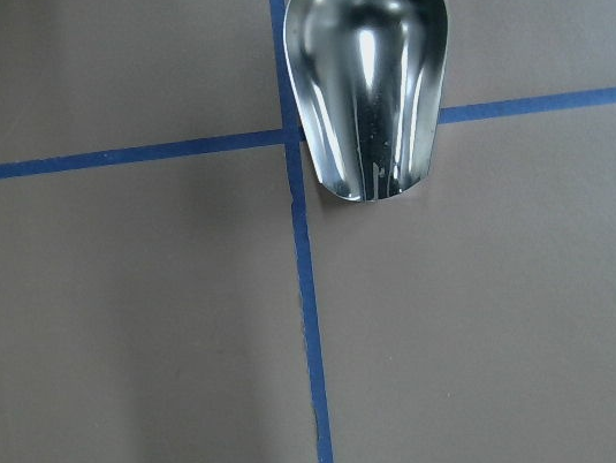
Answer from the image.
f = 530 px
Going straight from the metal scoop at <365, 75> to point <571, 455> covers 27.7 cm.
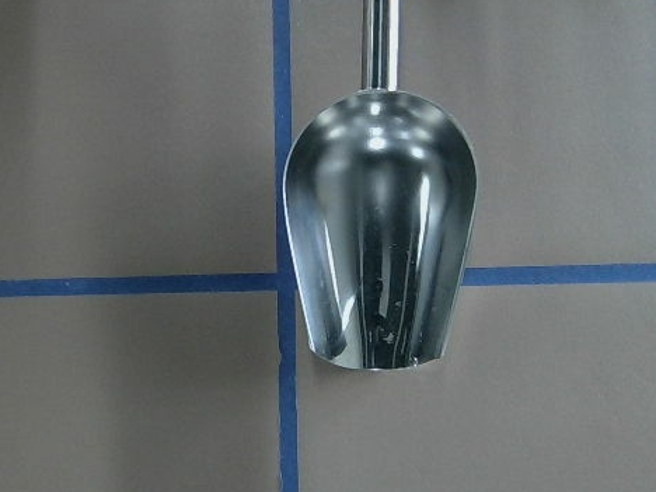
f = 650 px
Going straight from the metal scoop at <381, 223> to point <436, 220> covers 2.7 cm.
